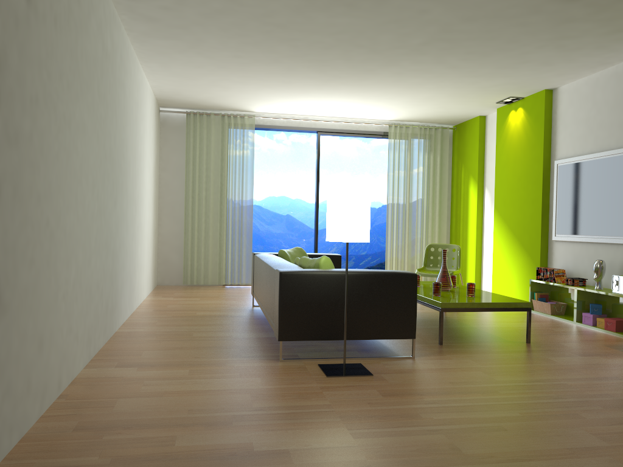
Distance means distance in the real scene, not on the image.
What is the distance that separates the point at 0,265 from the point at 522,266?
6.12 metres

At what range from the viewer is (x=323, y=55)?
5.33 metres

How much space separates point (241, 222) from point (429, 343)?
4.35 m

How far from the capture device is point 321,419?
8.66 feet

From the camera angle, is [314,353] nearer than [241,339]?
Yes

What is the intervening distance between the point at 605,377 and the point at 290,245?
11.4 meters

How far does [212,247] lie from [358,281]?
463 centimetres

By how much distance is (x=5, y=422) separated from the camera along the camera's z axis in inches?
84.0

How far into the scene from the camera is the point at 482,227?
26.4 ft

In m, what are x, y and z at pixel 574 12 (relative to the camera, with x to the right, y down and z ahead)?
(2.03, -1.70, 4.15)

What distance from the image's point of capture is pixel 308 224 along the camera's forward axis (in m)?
14.7

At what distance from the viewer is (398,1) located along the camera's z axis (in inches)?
159

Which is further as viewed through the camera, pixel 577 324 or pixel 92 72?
pixel 577 324

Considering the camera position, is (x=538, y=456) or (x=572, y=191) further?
(x=572, y=191)

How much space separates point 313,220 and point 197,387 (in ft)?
38.5

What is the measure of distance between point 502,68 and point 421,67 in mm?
840

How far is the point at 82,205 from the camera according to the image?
3.33 m

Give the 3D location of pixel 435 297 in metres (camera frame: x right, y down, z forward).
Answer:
(1.09, 0.56, 4.73)

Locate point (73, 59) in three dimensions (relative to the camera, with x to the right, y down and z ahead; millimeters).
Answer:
(-1345, -984, 3047)

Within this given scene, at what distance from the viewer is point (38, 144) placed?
2465mm

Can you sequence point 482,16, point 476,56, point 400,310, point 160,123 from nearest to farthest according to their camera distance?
point 400,310
point 482,16
point 476,56
point 160,123

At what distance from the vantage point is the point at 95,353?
381cm

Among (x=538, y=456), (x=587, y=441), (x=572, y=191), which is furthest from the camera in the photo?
(x=572, y=191)
